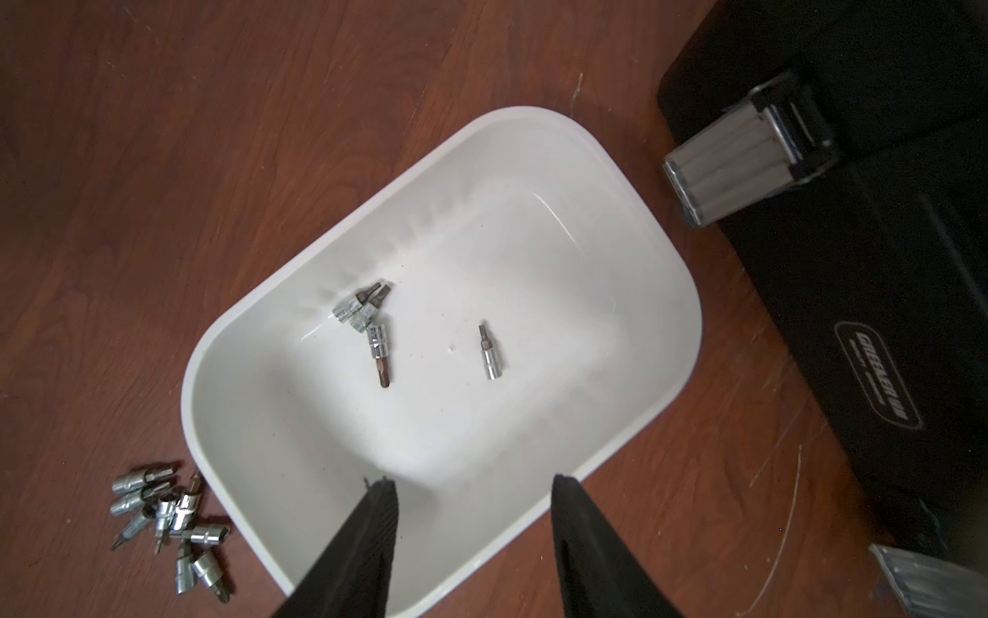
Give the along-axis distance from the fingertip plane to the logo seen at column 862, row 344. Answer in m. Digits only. 0.093
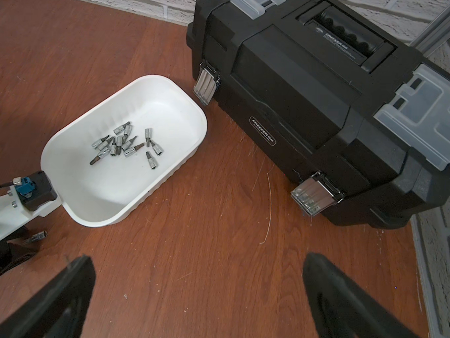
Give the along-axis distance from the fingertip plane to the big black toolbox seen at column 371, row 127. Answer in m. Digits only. 0.168
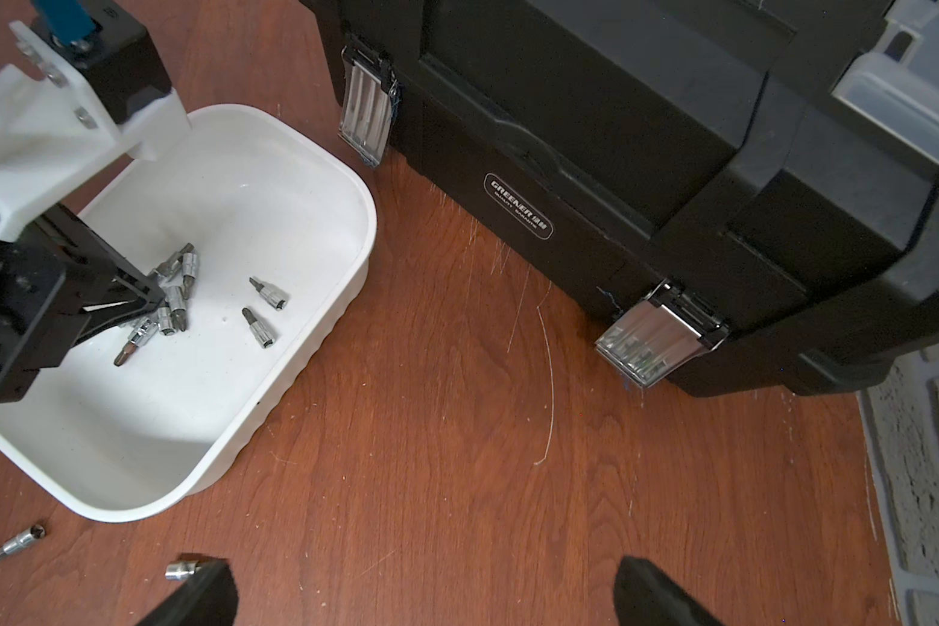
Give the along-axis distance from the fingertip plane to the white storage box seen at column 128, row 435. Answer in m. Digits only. 0.164
